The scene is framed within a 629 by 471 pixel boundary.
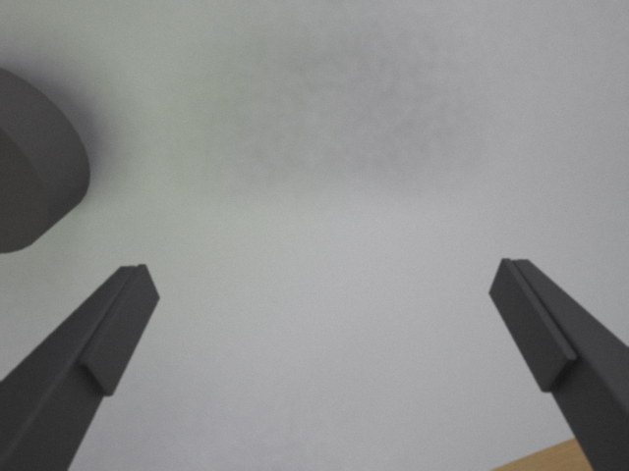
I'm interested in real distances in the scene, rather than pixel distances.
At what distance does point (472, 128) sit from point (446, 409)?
6.62 inches

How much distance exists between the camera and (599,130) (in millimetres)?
112

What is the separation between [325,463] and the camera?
0.810 ft

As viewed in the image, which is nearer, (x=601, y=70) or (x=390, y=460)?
(x=601, y=70)

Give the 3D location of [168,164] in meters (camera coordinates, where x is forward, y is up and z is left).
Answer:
(0.120, 0.025, 0.050)

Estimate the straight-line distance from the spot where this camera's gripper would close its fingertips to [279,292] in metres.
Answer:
0.061

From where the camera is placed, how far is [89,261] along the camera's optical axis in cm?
14.6

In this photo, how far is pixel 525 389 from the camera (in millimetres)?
192

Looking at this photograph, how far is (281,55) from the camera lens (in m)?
0.101

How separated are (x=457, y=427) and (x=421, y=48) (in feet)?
0.710

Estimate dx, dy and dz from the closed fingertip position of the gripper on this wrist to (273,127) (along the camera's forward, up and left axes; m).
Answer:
(0.015, 0.047, 0.015)

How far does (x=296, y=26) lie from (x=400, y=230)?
0.077 m

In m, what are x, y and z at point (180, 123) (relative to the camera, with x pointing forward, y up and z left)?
(0.112, 0.036, 0.043)

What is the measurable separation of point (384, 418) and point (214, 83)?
20.3cm

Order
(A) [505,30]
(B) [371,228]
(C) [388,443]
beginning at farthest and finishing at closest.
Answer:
(C) [388,443] > (B) [371,228] > (A) [505,30]

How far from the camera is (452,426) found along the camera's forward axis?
0.708 feet

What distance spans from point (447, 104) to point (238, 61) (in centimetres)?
6.5

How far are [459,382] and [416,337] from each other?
0.154 ft

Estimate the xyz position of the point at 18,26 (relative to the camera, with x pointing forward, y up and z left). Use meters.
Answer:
(0.098, 0.059, 0.083)

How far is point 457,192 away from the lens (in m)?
0.125

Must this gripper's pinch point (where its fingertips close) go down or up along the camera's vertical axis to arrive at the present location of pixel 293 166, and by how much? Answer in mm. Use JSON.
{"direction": "up", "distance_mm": 36}

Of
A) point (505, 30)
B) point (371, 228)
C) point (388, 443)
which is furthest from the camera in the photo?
point (388, 443)

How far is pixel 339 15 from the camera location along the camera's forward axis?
9.5 centimetres

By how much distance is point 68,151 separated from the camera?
110 mm

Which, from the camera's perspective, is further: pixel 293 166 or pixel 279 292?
pixel 279 292
